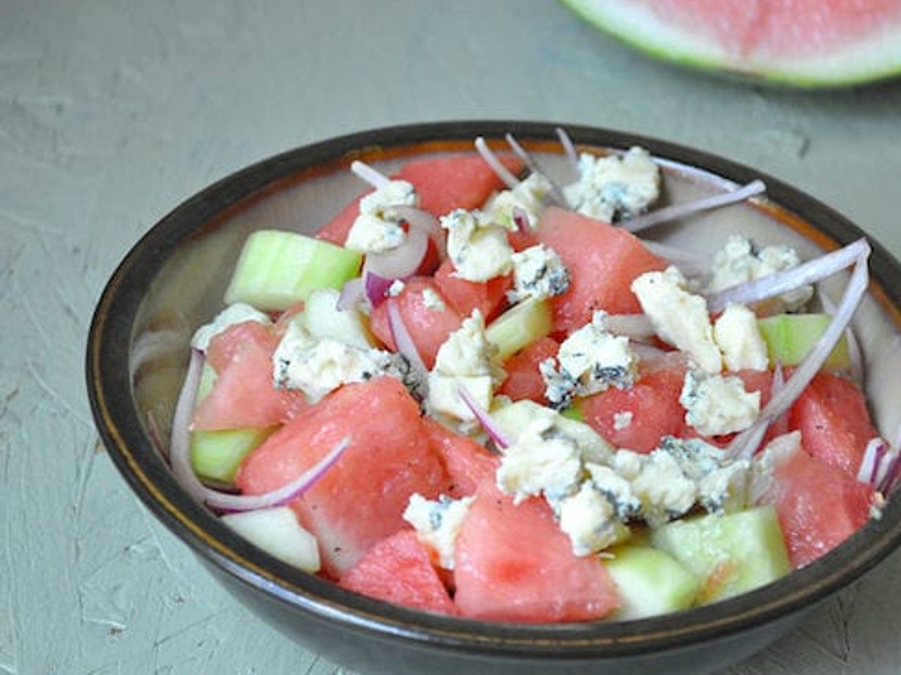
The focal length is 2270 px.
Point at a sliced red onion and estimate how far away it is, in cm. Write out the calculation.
Position in the image: (822, 342)
Opposite edges: (744, 456), (870, 246)
Size in pixels = √((870 - 744)² + (456 - 246)²) = 245 px
Actual size ≈ 5.8 cm
Depth = focal length · actual size / size in pixels = 2270 · 5.8 / 245 = 53.7 cm
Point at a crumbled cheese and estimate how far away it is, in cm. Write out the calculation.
Position in the image: (331, 364)
Opposite edges: (274, 358), (420, 378)
Size in pixels = √((420 - 274)² + (378 - 358)²) = 147 px
Actual size ≈ 3.3 cm
Depth = focal length · actual size / size in pixels = 2270 · 3.3 / 147 = 51.0 cm
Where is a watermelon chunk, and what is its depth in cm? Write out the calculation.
Position in the image: (357, 471)
Opposite edges: (290, 506), (421, 423)
Size in pixels = √((421 - 290)² + (506 - 423)²) = 155 px
Actual size ≈ 3.4 cm
Depth = focal length · actual size / size in pixels = 2270 · 3.4 / 155 = 49.8 cm
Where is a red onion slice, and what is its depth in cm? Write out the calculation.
Position in the image: (226, 497)
Opposite edges: (172, 421), (296, 498)
Size in pixels = √((296 - 172)² + (498 - 421)²) = 146 px
Actual size ≈ 3.3 cm
Depth = focal length · actual size / size in pixels = 2270 · 3.3 / 146 = 51.3 cm
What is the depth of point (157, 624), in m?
0.538
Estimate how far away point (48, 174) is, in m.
0.685
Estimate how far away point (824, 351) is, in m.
0.541
